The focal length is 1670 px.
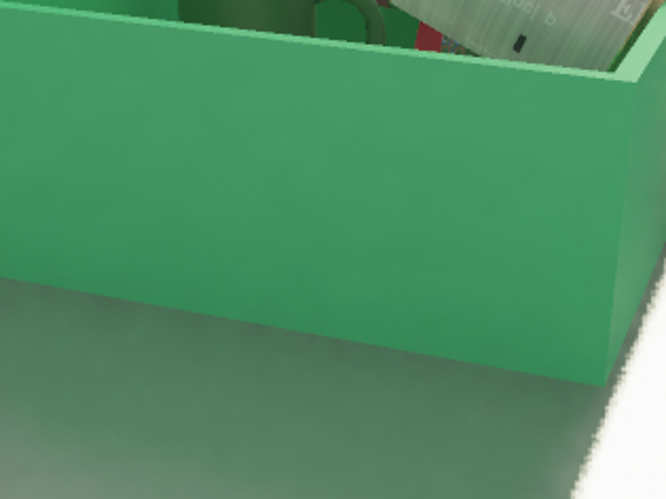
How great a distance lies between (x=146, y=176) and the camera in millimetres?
681

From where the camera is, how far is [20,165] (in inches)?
27.49

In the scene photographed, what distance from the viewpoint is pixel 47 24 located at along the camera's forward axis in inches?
26.44

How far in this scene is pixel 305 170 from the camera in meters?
0.657

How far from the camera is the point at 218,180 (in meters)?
0.671

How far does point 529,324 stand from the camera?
65.0 centimetres
